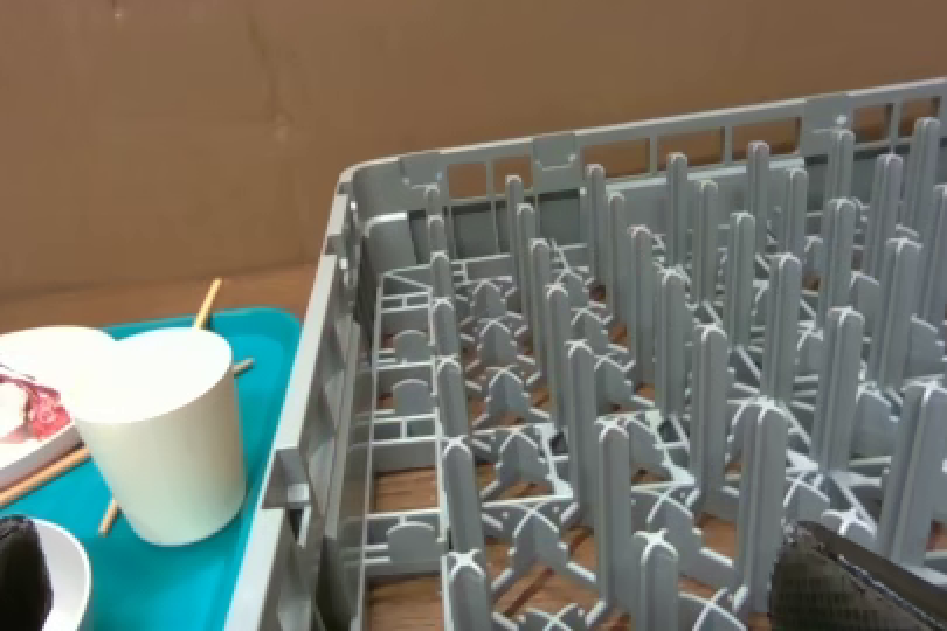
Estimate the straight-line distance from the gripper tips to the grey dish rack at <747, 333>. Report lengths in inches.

~14.6 inches

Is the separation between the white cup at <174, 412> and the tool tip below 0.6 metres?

yes

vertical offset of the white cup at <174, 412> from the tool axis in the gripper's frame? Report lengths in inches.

4.4 inches down

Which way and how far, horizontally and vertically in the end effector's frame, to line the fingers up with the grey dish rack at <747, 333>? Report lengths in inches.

7.3 inches to the right, then 5.0 inches down

